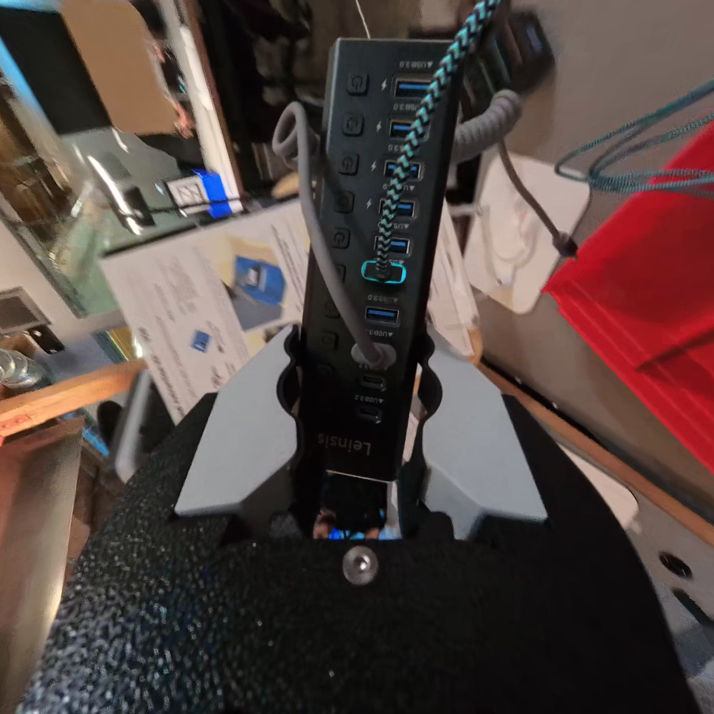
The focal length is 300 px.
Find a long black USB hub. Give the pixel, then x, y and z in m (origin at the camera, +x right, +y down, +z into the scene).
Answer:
(383, 184), at (0.010, -0.064, 0.112)

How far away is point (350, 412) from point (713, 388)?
0.473m

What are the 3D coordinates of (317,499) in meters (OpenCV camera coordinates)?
(-0.015, 0.055, 0.116)

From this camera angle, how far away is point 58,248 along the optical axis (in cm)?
293.6

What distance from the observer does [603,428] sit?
0.501 m

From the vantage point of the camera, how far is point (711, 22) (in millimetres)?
274

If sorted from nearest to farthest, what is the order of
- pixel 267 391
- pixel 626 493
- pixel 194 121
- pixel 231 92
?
pixel 267 391, pixel 626 493, pixel 231 92, pixel 194 121

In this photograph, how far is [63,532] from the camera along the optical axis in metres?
1.765

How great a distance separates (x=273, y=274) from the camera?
0.406m

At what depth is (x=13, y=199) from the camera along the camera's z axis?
2.626 metres

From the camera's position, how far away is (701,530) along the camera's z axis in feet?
1.296

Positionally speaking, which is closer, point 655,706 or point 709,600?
point 655,706

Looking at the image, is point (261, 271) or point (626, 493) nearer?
point (261, 271)

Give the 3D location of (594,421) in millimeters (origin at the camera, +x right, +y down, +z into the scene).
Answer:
(403, 110, 509)

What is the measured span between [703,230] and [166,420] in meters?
0.706

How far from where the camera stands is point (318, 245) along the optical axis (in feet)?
0.337

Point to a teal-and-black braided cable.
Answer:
(421, 116)

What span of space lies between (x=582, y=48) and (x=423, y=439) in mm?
536

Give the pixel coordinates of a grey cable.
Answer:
[320, 239]

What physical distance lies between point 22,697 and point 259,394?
2.474 m
